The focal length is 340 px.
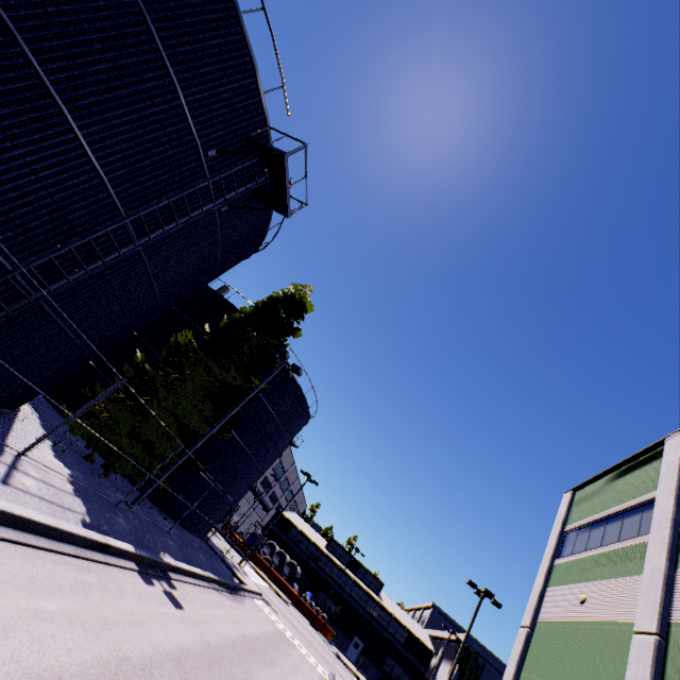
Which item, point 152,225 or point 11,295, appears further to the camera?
point 152,225

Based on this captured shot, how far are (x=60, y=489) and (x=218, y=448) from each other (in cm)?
1348

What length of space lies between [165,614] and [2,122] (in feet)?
40.8

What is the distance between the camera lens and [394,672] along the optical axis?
4591 cm

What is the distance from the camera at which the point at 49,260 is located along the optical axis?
9.16 metres

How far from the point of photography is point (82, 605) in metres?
6.27

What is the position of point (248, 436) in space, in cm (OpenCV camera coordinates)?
(-668, 699, 2470)

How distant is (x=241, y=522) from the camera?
55.5 meters

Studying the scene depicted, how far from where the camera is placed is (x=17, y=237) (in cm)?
840

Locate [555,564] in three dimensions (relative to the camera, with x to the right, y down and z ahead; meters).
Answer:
(10.59, 11.06, 16.73)

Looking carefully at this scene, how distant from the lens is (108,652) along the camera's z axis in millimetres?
5766

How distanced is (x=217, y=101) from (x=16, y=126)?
542 centimetres

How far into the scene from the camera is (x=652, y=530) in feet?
37.6

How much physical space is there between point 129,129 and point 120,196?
5.84 feet

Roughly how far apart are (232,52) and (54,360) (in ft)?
38.2

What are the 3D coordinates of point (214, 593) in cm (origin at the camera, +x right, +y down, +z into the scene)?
(-567, 1141, 1530)

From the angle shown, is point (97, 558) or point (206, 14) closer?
point (97, 558)

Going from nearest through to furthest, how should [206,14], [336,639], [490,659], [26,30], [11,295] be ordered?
1. [26,30]
2. [11,295]
3. [206,14]
4. [490,659]
5. [336,639]

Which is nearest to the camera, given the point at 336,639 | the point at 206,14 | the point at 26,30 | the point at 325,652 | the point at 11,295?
the point at 26,30

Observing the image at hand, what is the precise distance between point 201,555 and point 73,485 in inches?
462

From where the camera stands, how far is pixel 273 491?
60.8 metres

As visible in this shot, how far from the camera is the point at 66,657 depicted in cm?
490

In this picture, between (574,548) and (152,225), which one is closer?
(152,225)
